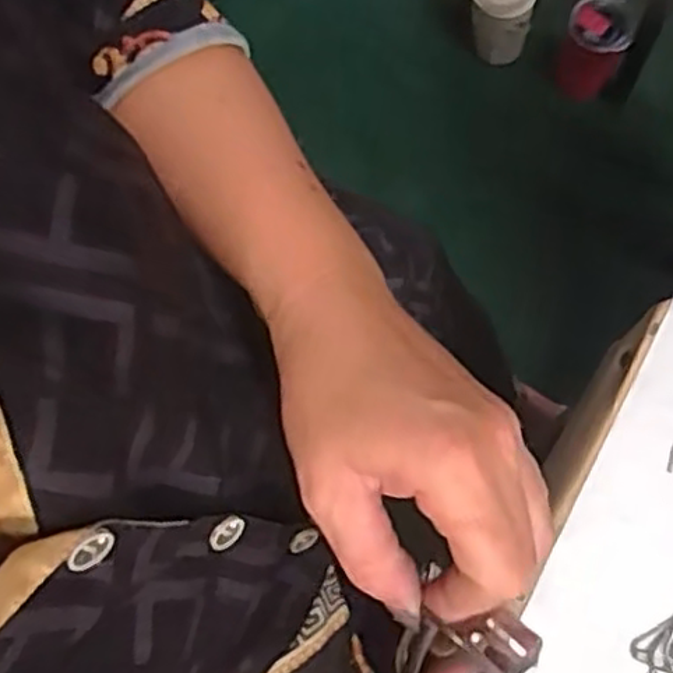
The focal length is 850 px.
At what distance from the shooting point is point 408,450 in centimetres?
25.9

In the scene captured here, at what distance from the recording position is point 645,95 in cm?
127.4

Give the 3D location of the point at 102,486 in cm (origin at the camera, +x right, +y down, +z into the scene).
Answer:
(-6.2, 4.0, 24.3)

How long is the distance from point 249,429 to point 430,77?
123.4 centimetres

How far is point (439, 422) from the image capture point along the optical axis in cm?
26.1

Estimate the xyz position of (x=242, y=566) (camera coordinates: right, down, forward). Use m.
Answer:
(-0.032, 0.082, 0.321)

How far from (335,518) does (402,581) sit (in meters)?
0.03

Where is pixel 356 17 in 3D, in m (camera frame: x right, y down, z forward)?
(0.036, -0.568, 1.470)

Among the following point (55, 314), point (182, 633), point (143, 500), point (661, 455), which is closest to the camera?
point (55, 314)

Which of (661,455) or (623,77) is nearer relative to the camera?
(661,455)

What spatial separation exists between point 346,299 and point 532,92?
1181mm

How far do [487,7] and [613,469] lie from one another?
3.137 feet

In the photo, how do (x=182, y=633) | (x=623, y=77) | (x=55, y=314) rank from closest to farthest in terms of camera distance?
(x=55, y=314), (x=182, y=633), (x=623, y=77)

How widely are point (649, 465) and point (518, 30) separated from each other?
3.173 feet

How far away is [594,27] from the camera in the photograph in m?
1.14

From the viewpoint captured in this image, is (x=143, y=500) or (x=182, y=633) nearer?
(x=143, y=500)

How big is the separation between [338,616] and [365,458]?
8.49 inches

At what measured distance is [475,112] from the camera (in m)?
1.41

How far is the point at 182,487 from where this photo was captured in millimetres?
281

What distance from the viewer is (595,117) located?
51.76 inches

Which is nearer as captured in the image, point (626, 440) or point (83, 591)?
point (83, 591)

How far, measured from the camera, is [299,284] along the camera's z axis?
29.5 centimetres

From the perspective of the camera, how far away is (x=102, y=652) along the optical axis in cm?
27.1
